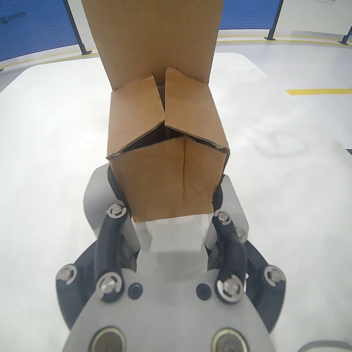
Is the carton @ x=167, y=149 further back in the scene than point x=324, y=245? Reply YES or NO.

NO.

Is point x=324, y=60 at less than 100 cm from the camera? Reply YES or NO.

NO.

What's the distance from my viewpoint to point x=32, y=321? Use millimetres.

97 mm.

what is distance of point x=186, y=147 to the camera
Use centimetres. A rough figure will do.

9 cm.

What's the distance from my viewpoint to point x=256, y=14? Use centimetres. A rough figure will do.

233 cm.

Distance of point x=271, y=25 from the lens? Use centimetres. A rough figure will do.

246 cm.

